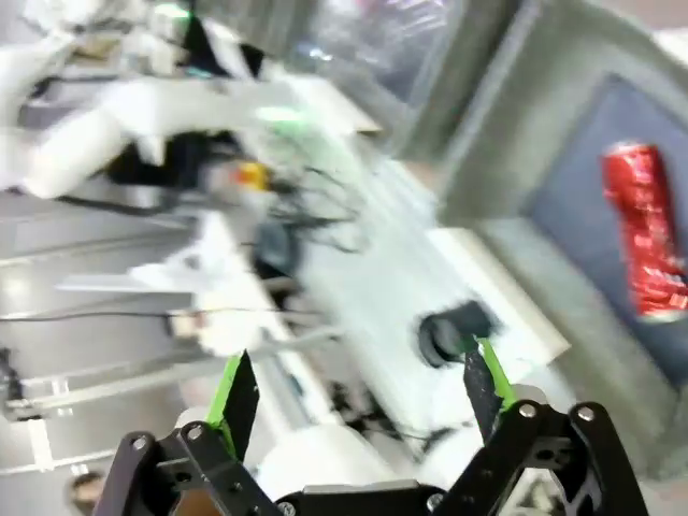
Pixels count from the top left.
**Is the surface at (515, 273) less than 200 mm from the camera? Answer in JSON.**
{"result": false}

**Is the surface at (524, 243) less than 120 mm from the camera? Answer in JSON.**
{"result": false}

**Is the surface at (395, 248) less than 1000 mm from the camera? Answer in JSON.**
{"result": true}

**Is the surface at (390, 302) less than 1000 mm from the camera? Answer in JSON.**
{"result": true}

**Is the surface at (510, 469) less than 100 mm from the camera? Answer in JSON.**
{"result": true}

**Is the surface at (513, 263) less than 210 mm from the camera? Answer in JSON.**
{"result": false}

